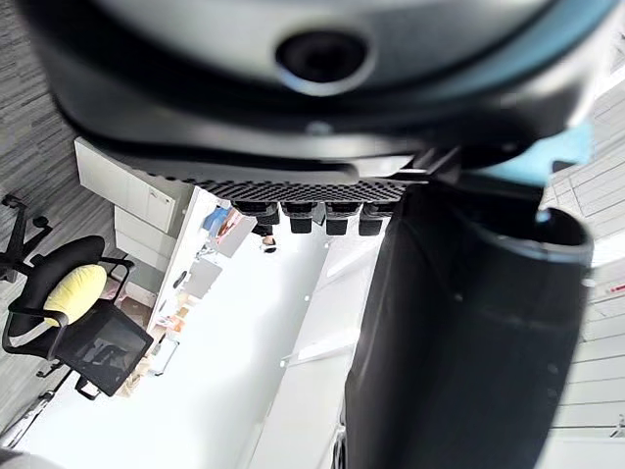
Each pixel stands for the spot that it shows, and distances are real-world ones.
how far apart the spot at pixel (91,48) and the spot at pixel (388,303)
Round it. Reply in plain English.
About 6 cm, straight-line.
What's the distance from my viewpoint to the spot at pixel (396,201)? Round it. Reply in plain English.
9 cm or so.
what is distance of the spot at pixel (389,272) to the camera
Round it. Reply in plain English.
It's roughly 6 cm from the lens.
What's the distance to the spot at pixel (459,179) from the camera position? Round it. Reply in plain English.
Its depth is about 5 cm.
